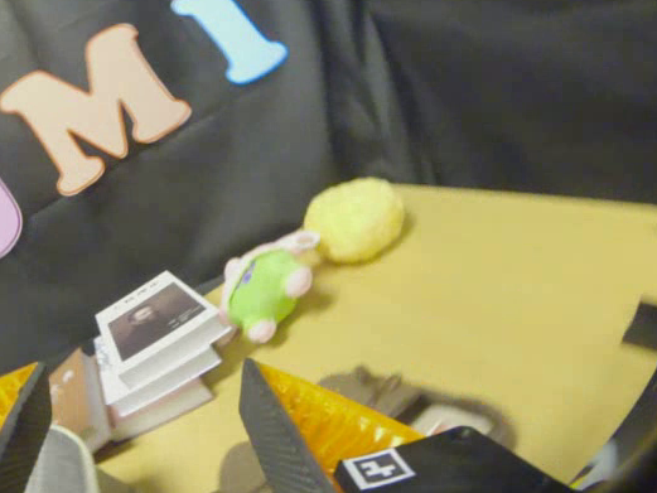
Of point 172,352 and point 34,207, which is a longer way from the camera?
point 34,207
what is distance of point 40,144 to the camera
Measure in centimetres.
68.2 cm
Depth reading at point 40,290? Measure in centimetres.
76.1 cm
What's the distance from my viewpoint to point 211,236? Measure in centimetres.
93.3 cm
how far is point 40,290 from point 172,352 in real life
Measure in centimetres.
51.2 cm
